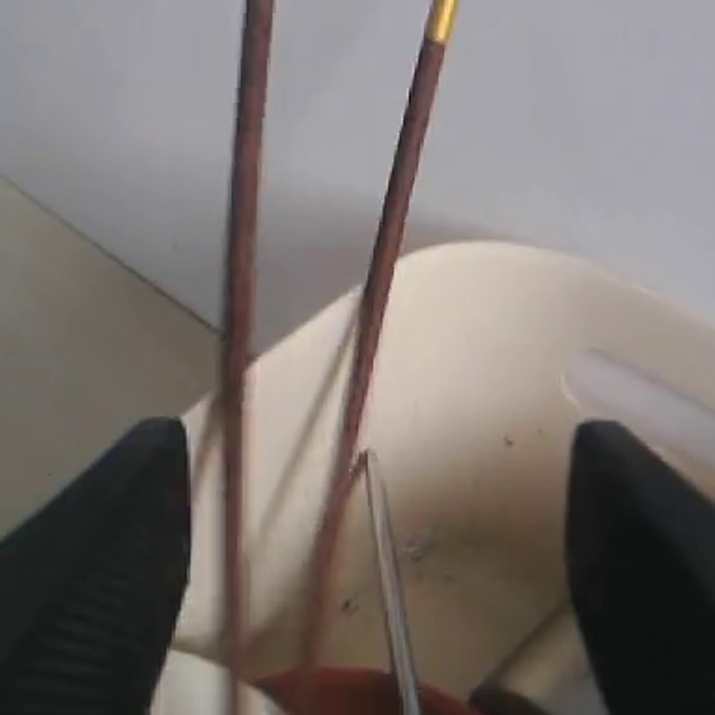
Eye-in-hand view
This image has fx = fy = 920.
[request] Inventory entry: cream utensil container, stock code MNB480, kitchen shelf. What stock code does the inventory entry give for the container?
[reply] The stock code given is MNB480.
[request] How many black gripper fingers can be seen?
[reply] Two.
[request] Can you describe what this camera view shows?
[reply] Two long, thin brown sticks stand in a cream-coloured container, with a thin metallic-looking rod beside them and something red at the bottom. Dark gripper fingers come in from the left and right edges. A plain pale grey surface fills the background.
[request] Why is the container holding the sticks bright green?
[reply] It isn't green; it's cream-coloured.
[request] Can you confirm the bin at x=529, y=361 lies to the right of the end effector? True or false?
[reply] true
